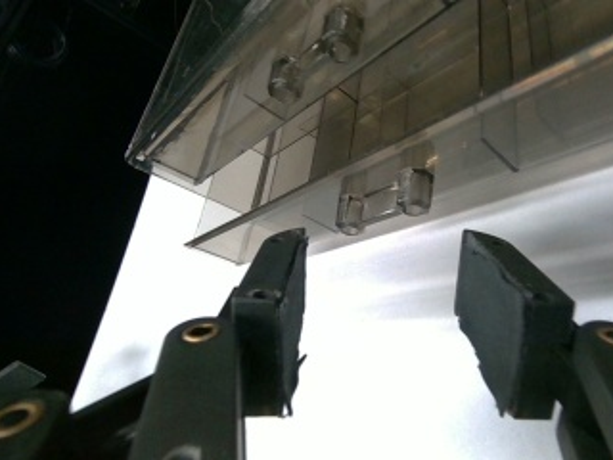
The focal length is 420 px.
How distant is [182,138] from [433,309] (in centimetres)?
12.4

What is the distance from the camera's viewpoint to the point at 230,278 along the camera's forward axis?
1.039 feet

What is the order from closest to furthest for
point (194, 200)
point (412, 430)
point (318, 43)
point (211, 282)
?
point (318, 43), point (412, 430), point (211, 282), point (194, 200)

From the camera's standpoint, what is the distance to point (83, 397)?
1.742ft

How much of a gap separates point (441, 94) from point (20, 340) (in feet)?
3.88

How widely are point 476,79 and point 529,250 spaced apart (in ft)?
0.20

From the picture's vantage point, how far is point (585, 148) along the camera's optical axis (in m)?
0.13

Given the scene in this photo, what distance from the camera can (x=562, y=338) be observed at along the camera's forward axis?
6.6cm

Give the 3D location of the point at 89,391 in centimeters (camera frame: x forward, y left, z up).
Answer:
(51.9, 25.9, -19.4)

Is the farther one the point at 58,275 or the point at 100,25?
the point at 100,25

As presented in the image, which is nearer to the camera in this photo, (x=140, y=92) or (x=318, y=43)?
(x=318, y=43)

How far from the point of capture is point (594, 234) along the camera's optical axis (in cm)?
12.0

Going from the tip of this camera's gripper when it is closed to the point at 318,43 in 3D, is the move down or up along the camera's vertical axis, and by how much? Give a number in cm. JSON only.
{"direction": "up", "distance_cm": 5.8}

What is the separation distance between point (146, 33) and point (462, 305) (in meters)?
1.41

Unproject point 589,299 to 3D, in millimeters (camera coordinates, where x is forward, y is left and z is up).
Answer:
(115, -83, -21)

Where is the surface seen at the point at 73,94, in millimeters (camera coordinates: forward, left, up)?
(1206, 643, 375)

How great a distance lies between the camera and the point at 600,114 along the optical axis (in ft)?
0.40

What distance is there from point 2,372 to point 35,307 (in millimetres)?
818

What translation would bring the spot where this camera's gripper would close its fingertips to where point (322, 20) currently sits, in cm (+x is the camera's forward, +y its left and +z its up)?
(0.2, 1.4, 6.4)

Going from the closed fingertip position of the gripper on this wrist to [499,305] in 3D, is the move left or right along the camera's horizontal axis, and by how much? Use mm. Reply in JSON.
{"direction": "right", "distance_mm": 18}

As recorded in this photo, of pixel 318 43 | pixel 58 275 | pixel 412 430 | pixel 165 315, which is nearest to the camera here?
pixel 318 43

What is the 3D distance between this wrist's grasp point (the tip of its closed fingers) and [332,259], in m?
0.11

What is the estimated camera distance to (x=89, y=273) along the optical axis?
1.14 m

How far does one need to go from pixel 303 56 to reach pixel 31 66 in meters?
1.32

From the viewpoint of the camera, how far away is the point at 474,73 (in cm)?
11.9

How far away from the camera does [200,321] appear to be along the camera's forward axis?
0.241ft

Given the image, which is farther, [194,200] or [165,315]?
[194,200]
